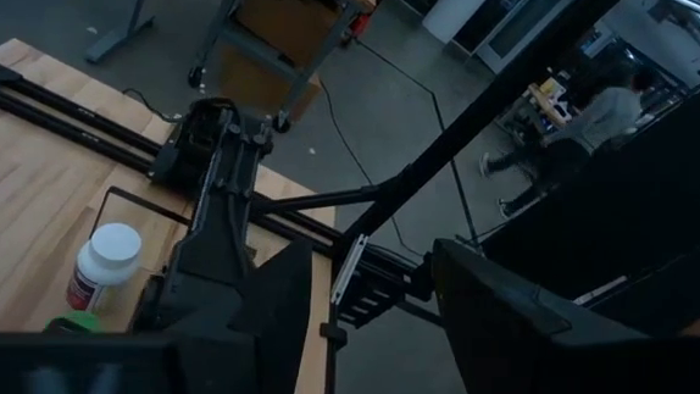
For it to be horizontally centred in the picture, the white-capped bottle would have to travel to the right.
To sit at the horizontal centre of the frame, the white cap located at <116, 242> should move right.
